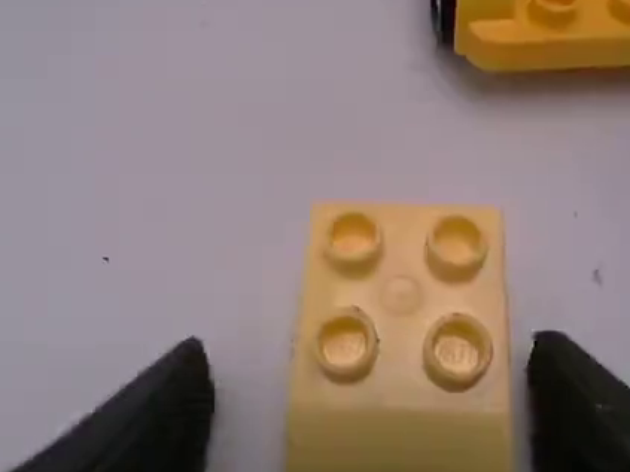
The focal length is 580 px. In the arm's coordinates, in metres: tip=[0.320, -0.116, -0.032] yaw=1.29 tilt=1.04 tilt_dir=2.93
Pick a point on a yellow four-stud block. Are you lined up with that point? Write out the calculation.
Yellow four-stud block: pixel (402, 432)
Where the gripper would land if lowered straight down: (373, 367)
Error right in the image ≈ 0.006 m
Error up in the image ≈ -0.012 m
Image right, in the arm's axes = (cos(yaw), sin(yaw)) = (cos(1.29), sin(1.29)) = (0.277, 0.961)
Image up, in the arm's axes = (-sin(yaw), cos(yaw)) = (-0.961, 0.277)
Move = error right * image right + error up * image up = 0.006 * (0.277, 0.961) + (-0.012) * (-0.961, 0.277) = (0.013, 0.002) m
Target = tip + move = (0.320, -0.116) + (0.013, 0.002) = (0.333, -0.114) m
Length of the move = sqrt(0.013^2 + 0.002^2) = 0.013 m
Lined up (within 0.02 m)? 0.013 < 0.02, so yes
